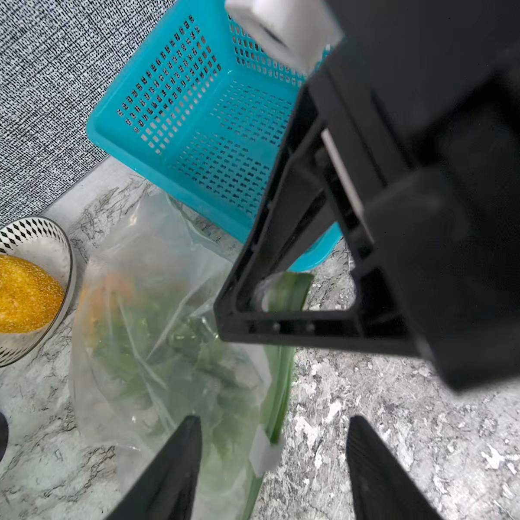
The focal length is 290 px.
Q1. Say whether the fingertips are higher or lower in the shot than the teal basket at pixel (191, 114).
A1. Lower

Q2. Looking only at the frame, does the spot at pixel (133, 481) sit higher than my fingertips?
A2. No

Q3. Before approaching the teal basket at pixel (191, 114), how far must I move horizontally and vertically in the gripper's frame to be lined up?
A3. 11.4 centimeters left / 7.9 centimeters up

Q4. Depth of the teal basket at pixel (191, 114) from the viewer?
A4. About 43.5 centimeters

